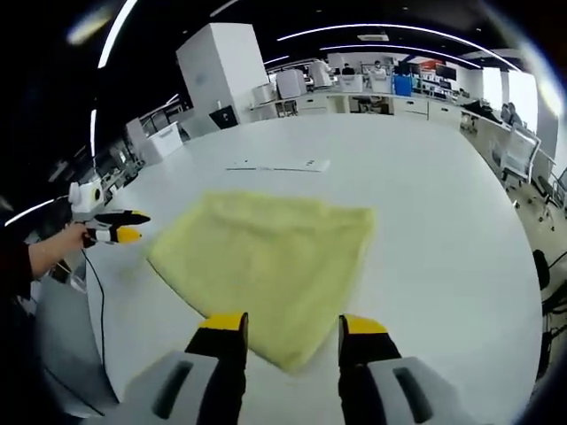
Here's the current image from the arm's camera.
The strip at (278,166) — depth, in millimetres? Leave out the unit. 426
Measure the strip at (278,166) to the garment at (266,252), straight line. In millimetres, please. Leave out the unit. 262
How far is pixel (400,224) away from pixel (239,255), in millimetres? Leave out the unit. 222
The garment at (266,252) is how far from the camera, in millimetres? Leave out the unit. 236
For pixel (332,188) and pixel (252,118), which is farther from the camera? pixel (252,118)
